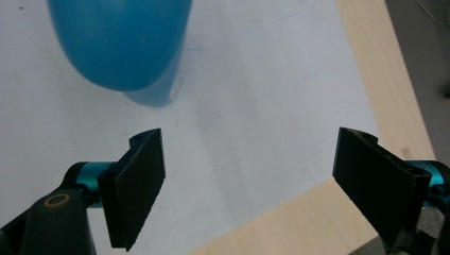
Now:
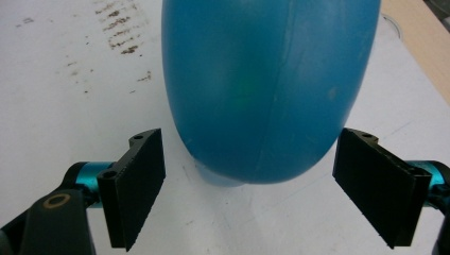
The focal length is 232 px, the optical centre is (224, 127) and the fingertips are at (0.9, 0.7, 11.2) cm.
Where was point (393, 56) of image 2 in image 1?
[320, 10]
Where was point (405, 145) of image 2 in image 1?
[314, 89]
